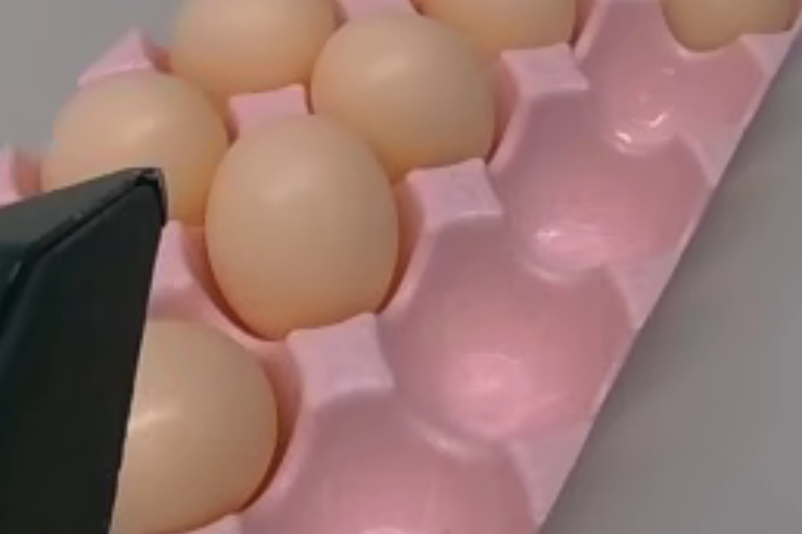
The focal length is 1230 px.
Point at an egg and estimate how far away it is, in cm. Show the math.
Pixel: (206, 405)
Opposite edges: (187, 530), (218, 333)
Size in the image = sqrt((218 - 187)**2 + (530 - 333)**2) = 199 px
Real size ~ 3.3 cm
Distance from the camera = focal length * real size / size in the image = 1230 * 3.3 / 199 = 20.4 cm
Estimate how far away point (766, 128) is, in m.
0.325
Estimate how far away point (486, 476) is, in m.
0.217
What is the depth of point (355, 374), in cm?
21.9
